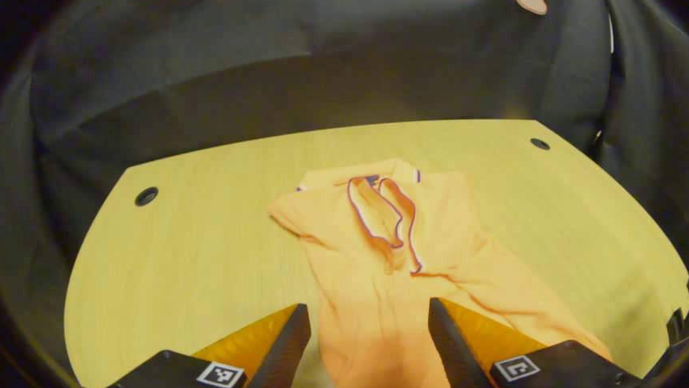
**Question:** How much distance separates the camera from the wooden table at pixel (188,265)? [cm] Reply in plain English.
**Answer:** Estimated at 28.3 cm.

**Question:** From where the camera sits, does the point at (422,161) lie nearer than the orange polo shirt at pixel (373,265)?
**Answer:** No

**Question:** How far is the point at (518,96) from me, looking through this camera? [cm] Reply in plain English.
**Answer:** Roughly 58.4 cm.

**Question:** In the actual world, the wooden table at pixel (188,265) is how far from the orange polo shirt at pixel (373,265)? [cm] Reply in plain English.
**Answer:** It comes to 24.0 cm.

